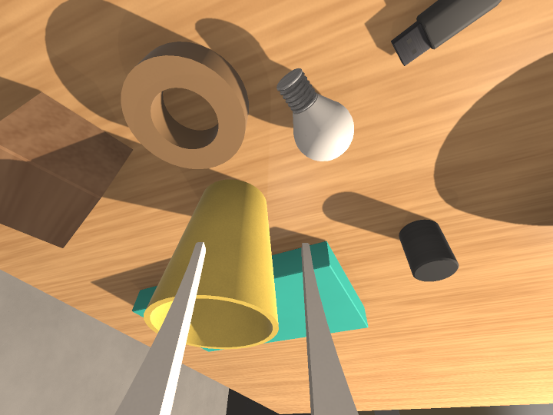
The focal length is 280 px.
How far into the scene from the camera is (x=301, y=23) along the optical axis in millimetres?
122

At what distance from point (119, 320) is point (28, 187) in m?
0.278

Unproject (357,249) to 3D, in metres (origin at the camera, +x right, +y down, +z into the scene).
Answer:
(0.069, 0.035, 0.237)

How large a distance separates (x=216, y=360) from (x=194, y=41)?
475 mm

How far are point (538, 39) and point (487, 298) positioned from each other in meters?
0.262

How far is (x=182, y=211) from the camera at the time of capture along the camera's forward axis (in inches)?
8.22

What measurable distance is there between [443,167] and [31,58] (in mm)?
230

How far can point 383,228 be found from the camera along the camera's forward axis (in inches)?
8.57

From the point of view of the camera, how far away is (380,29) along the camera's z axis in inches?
4.84

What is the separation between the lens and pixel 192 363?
0.477 metres

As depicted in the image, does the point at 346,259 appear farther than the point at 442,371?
No

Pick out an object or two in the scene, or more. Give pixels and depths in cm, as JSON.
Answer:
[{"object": "cup", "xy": [224, 270], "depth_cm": 12.8}, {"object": "plug", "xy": [438, 26], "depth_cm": 11.3}, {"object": "cylinder", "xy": [428, 251], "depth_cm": 19.0}, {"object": "block", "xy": [53, 169], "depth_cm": 13.0}, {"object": "bulb", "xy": [316, 119], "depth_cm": 12.7}]

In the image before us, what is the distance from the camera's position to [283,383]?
0.563 meters

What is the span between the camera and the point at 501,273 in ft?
0.853

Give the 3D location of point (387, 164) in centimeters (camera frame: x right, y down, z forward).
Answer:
(6.9, -2.7, 17.4)

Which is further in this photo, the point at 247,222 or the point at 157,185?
the point at 157,185

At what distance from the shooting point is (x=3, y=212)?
148mm
